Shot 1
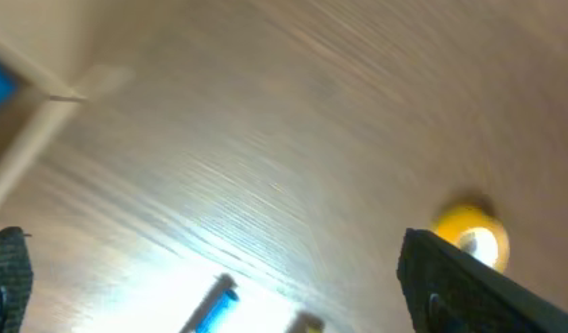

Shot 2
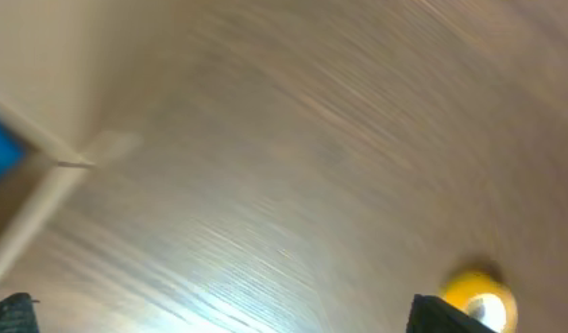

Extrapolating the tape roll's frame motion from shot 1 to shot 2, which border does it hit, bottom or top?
bottom
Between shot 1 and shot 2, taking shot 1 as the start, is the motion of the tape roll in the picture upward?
no
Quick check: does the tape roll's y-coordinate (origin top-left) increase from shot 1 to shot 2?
yes
